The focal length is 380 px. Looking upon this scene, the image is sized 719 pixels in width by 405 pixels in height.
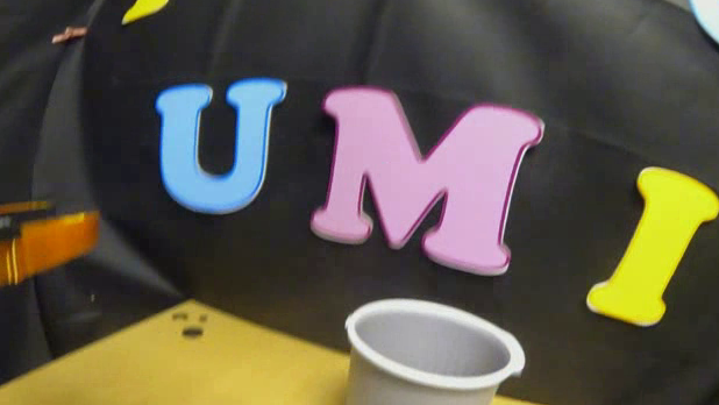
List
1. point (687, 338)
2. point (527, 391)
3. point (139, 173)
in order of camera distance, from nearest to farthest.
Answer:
point (687, 338) → point (527, 391) → point (139, 173)

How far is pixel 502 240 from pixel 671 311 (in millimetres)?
358

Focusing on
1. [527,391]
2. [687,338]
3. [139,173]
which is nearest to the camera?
[687,338]

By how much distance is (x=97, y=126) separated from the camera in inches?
34.68

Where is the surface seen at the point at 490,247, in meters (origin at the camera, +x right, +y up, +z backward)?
(0.214, -0.077, -0.577)

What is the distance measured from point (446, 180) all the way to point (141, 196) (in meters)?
0.757

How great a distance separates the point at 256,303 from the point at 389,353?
0.425 m

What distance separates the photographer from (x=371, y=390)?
368 mm

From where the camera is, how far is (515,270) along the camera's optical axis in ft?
1.874

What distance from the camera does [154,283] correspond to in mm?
906

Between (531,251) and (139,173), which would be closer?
(531,251)

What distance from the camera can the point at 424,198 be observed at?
0.607 m

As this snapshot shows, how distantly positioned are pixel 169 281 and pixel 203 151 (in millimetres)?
436

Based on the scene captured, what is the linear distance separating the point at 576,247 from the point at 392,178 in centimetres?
32.9

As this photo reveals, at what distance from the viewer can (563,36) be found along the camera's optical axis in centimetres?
47.2

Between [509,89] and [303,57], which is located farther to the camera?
[303,57]

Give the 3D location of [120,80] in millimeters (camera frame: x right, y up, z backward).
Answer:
(-640, 430, -816)

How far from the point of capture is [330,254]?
701mm

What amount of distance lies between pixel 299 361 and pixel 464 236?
47.0 centimetres

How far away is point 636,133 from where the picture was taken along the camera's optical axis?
0.457m

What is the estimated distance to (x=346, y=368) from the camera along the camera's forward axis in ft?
2.359

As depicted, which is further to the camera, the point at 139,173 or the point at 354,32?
the point at 139,173

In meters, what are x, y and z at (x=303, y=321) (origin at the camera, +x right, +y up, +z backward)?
(-0.128, -0.294, -0.775)
